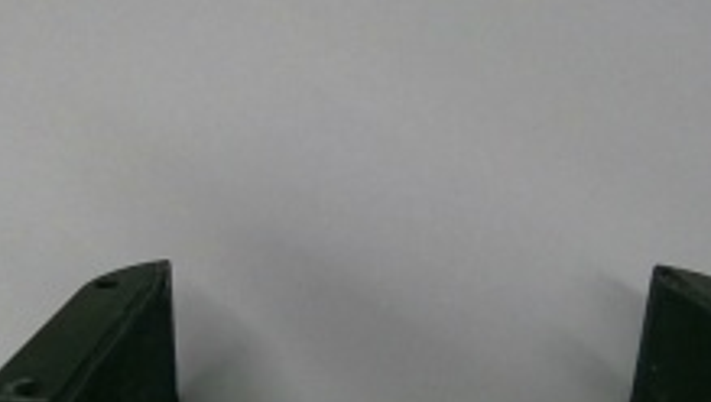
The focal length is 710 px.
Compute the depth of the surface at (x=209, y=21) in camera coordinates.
Approximately 14.9 cm
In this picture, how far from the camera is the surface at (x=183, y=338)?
Approximately 10.9 cm
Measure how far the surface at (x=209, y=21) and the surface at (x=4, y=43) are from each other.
Approximately 4.2 cm
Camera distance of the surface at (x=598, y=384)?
Approximately 10.6 cm
